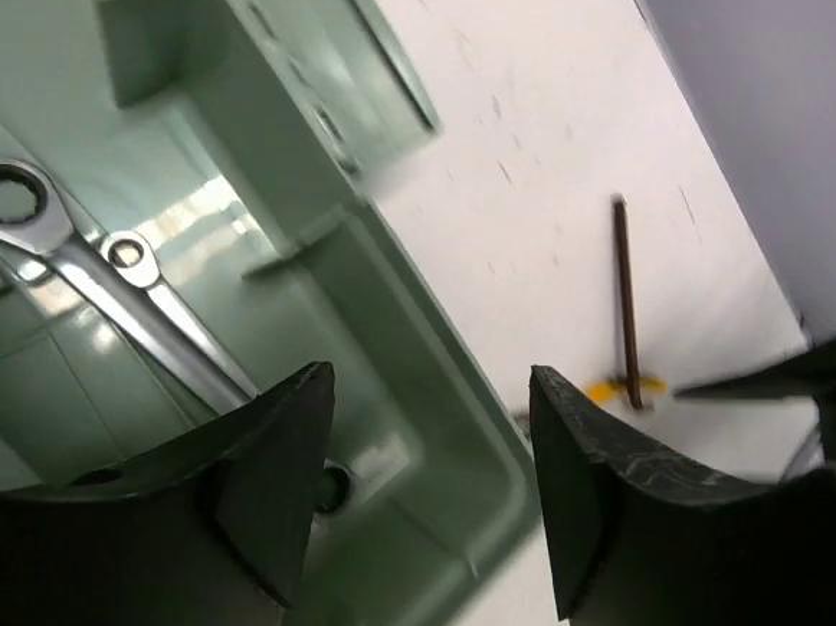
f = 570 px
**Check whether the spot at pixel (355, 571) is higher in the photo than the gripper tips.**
no

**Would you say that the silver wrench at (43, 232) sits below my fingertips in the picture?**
no

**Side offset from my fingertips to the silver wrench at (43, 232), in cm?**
17.9 cm left

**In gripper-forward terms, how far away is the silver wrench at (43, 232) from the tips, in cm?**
around 10.6 cm

